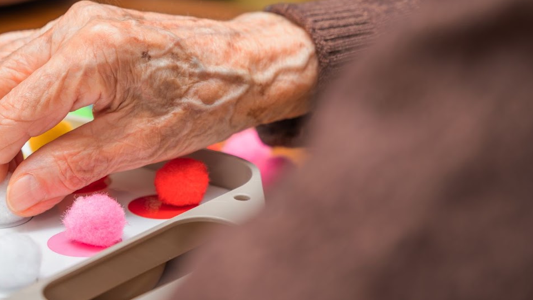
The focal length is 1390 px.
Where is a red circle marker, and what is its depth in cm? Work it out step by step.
Pixel: (155, 208)
Endpoints: (126, 205), (196, 206)
Apparent size = sqrt((196 - 126)^2 + (206 - 205)^2) = 70 px
Real size: about 3.4 cm
Distance from the camera = focal length * real size / apparent size = 1390 * 3.4 / 70 = 67.5 cm
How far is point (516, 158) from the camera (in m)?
0.468
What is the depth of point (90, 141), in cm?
67.1
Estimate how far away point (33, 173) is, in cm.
65.7
